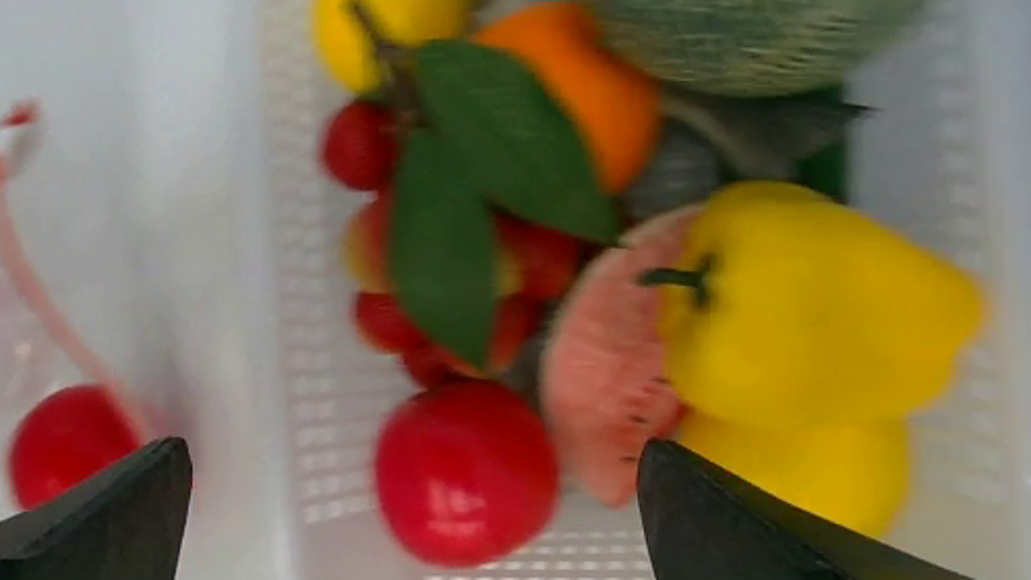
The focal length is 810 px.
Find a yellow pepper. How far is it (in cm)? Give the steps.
Pixel: (806, 315)
Opposite edges: (744, 426), (858, 213)
Span in pixels = sqrt((858 - 744)^2 + (426 - 213)^2) = 242 px
True span: about 7.0 cm
Depth = focal length * true span / span in pixels = 810 * 7.0 / 242 = 23.4 cm
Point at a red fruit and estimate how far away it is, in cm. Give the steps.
Pixel: (464, 454)
Opposite edges: (381, 508), (550, 440)
Span in pixels = sqrt((550 - 381)^2 + (508 - 440)^2) = 182 px
True span: about 7.4 cm
Depth = focal length * true span / span in pixels = 810 * 7.4 / 182 = 32.9 cm
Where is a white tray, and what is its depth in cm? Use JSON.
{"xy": [961, 160], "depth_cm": 24.9}
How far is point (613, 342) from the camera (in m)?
0.314
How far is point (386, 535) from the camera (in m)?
0.350
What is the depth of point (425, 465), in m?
0.318
